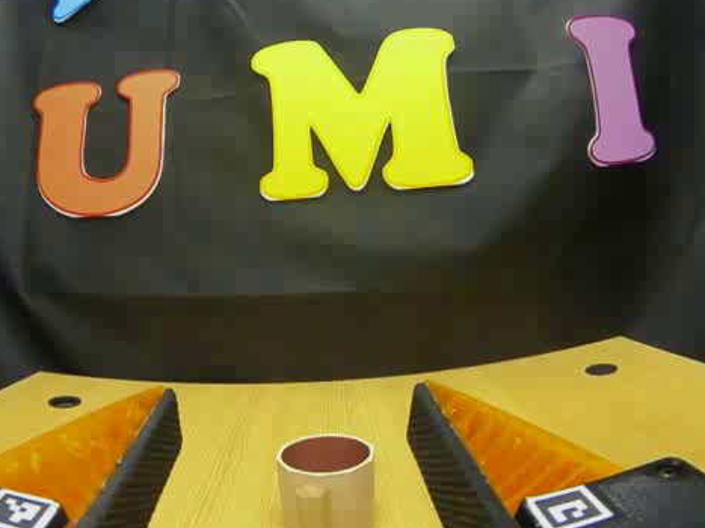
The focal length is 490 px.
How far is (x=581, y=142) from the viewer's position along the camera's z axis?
27.49 inches

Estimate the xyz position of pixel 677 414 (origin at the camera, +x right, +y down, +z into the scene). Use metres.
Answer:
(0.349, 0.197, 0.410)

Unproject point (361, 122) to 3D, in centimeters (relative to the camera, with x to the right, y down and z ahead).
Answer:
(1.7, -24.8, 72.0)

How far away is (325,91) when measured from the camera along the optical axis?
71.4 centimetres

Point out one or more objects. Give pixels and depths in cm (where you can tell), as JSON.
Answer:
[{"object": "cup", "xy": [325, 488], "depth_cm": 27.6}, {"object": "wooden desk", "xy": [701, 409]}]

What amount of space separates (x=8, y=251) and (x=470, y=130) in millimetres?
827

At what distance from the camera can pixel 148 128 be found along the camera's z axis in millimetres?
714

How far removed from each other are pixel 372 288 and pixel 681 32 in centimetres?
81.7

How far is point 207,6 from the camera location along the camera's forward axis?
0.689 metres

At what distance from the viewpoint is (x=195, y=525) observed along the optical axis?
32.2 centimetres

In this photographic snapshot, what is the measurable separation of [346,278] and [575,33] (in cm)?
61.7

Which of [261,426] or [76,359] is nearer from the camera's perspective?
[261,426]

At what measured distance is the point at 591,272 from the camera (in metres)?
0.740

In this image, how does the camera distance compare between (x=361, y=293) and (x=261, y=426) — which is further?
(x=361, y=293)

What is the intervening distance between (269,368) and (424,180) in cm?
41.5

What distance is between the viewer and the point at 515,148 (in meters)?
0.715

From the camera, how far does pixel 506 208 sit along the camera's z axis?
0.719m
